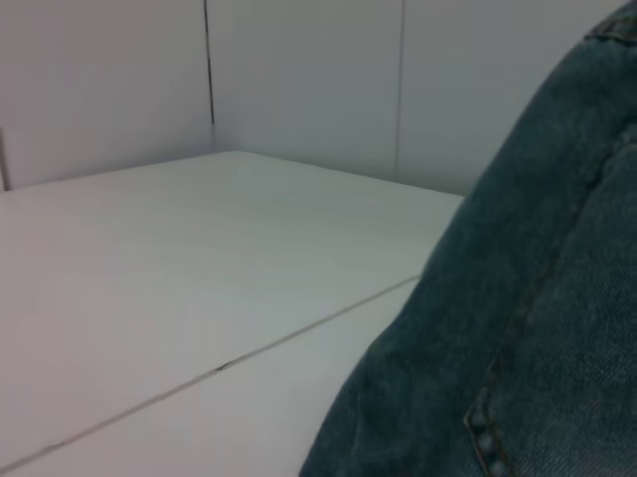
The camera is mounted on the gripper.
Question: Find which of pixel 263,31 and pixel 345,301 lies farther from the camera. Answer in a sentence.
Answer: Of pixel 263,31 and pixel 345,301, the more remote from the camera is pixel 263,31.

Question: Please report the distance between the lens and pixel 248,90. Tell me briefly.
Answer: The camera's distance to pixel 248,90 comes out to 100.7 centimetres.

Question: depth check: pixel 264,307 vs pixel 222,28, which is farther
Answer in a sentence.
Answer: Of pixel 264,307 and pixel 222,28, the more remote from the camera is pixel 222,28.

Question: Need depth of pixel 280,262 from the camera. Tell me briefly.
Answer: The distance between the lens and pixel 280,262 is 56.4 centimetres.

Question: Tell me the distance from the camera to pixel 197,135. Tell me briefly.
Answer: Looking through the camera, pixel 197,135 is about 104.8 centimetres away.

